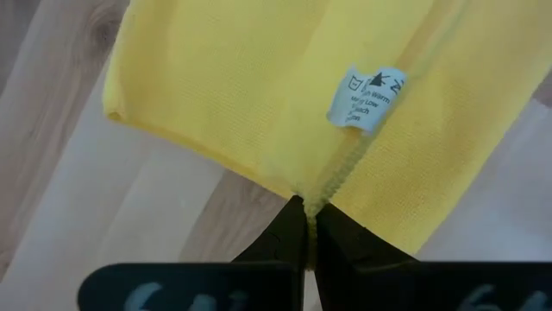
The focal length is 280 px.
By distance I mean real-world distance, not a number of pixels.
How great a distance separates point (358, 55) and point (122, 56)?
0.382ft

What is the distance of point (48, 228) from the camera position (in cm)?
17.2

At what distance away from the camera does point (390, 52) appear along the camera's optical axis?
13.7 cm

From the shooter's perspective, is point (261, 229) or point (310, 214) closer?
point (310, 214)

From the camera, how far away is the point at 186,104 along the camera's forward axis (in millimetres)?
147

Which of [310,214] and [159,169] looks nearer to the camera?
[310,214]

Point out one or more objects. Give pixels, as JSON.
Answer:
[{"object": "white care label", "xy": [369, 96]}]

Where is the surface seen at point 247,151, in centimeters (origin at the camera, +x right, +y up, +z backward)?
(-1.7, 0.4, -15.1)

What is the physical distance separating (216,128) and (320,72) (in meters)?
0.061

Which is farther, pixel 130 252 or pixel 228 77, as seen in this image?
pixel 130 252

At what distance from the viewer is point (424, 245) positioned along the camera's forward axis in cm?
16.5

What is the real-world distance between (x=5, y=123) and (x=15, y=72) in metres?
0.031

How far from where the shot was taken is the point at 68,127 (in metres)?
0.160

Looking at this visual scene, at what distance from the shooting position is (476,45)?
13.7 cm

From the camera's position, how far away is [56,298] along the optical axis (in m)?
0.181

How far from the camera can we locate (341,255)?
0.063 metres

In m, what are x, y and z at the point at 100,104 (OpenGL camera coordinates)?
(-0.101, 0.031, -0.157)
